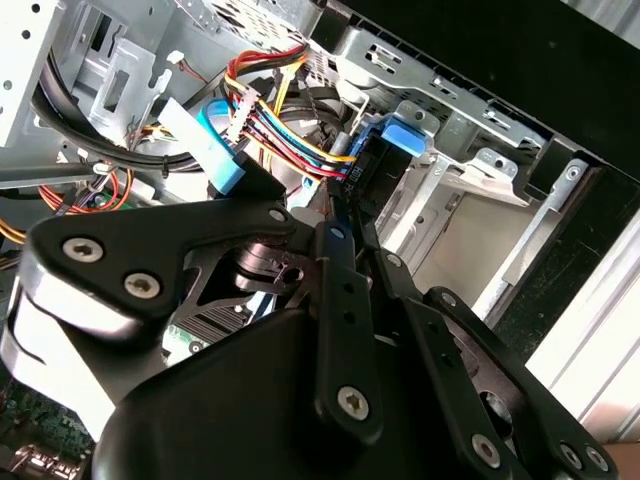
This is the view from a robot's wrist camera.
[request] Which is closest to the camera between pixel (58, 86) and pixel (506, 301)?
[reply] Pixel (506, 301).
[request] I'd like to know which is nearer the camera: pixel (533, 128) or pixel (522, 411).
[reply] Pixel (522, 411).
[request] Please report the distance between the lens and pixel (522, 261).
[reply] 0.149 metres.
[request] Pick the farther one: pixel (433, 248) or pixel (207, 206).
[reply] Pixel (433, 248).
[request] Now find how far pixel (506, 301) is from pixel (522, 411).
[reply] 0.065 metres.
